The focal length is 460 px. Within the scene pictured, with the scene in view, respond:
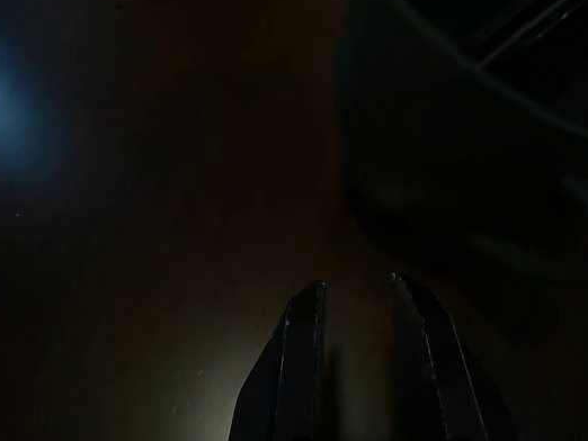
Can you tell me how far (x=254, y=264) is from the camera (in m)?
0.144

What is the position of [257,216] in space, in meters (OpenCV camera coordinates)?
(-0.012, -0.001, 0.154)

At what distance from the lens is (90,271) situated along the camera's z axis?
13.9cm

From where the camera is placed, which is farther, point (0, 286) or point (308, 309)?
point (0, 286)

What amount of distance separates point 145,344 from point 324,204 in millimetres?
71

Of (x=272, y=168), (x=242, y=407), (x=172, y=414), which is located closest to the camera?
(x=242, y=407)

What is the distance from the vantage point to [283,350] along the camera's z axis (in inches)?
3.15

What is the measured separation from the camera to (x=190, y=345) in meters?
0.128

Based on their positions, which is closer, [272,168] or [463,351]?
[463,351]

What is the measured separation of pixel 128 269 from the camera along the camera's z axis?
140 mm

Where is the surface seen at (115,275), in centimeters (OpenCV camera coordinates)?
(-5.3, 1.6, 13.9)

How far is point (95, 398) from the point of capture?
11.9 cm

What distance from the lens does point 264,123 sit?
0.177 m

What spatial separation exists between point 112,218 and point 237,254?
0.136 feet

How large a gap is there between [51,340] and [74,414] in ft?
0.071

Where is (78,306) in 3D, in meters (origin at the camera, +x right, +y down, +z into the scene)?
(-0.061, 0.024, 0.132)

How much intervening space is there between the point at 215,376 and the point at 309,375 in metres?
0.056

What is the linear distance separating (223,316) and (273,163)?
0.195 feet

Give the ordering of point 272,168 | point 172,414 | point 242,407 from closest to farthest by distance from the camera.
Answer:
point 242,407 < point 172,414 < point 272,168

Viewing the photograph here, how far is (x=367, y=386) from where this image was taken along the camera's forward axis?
12.6 centimetres

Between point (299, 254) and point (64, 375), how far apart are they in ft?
0.239

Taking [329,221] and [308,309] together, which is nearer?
[308,309]

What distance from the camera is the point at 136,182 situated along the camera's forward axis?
6.20 inches
